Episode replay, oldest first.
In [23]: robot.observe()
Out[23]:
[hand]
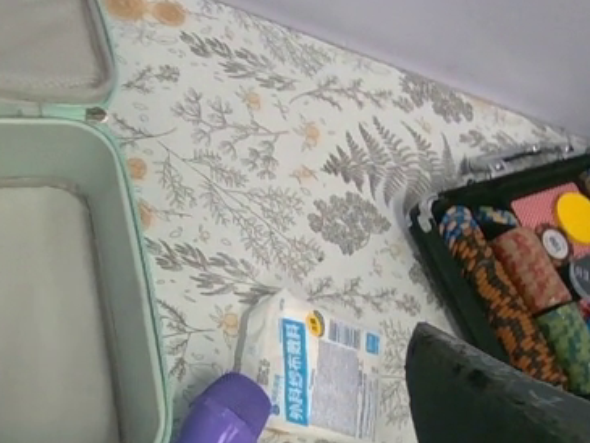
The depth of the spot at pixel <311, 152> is 23.5 inches.
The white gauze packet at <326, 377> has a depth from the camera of 19.1 inches.
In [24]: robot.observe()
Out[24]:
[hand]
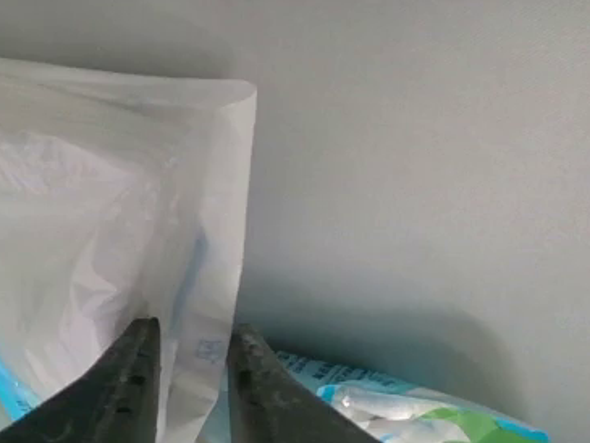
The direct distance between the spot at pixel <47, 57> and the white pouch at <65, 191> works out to 1.2 inches.
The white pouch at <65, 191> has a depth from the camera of 5.5 inches.
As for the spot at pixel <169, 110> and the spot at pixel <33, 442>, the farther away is the spot at pixel <169, 110>.
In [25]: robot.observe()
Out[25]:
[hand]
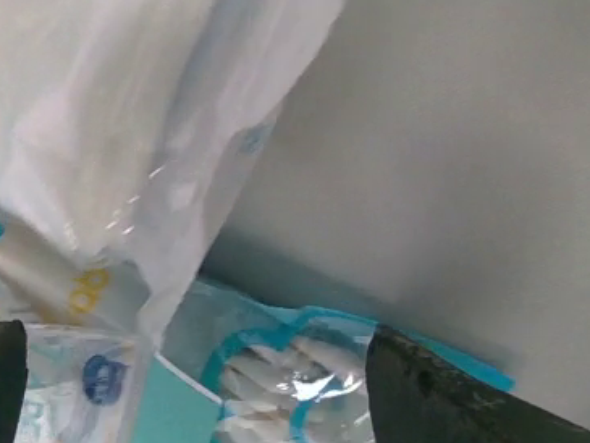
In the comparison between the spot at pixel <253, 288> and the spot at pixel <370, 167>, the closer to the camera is the spot at pixel <370, 167>.
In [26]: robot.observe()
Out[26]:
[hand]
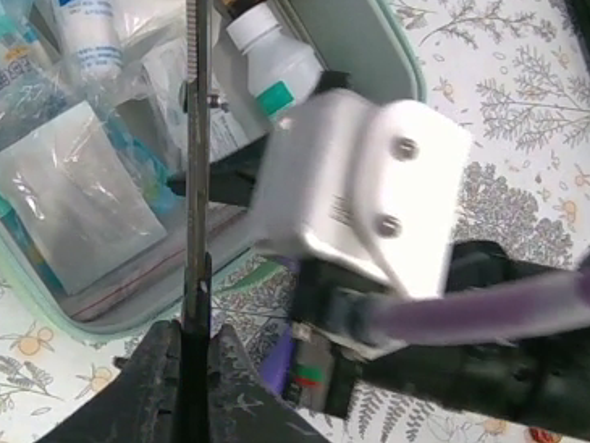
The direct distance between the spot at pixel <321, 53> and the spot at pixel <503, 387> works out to 11.0 inches.
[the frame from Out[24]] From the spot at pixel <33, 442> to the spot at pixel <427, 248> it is 3.8 inches.
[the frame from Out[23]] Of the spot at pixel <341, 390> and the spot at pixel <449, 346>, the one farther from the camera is the spot at pixel <341, 390>.
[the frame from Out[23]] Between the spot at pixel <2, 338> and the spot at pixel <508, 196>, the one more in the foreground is the spot at pixel <2, 338>.
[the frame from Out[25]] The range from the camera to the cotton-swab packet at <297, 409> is 6.0 inches.
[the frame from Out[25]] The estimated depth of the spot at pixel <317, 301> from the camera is 6.4 inches.
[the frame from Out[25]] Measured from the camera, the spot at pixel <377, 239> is 5.7 inches away.
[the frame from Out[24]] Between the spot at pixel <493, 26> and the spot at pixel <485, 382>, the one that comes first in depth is the spot at pixel <493, 26>.
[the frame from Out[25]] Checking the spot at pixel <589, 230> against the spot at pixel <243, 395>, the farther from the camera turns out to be the spot at pixel <243, 395>.
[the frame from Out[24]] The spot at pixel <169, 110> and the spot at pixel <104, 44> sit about 0.8 inches from each other.
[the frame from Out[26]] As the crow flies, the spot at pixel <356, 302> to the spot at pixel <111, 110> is 10.6 inches.
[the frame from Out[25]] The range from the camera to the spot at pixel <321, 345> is 6.0 inches.
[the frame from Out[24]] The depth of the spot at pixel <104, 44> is 5.4 inches.
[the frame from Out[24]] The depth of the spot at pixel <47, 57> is 5.6 inches.
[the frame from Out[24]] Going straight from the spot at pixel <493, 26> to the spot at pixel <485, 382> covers 3.5 inches.
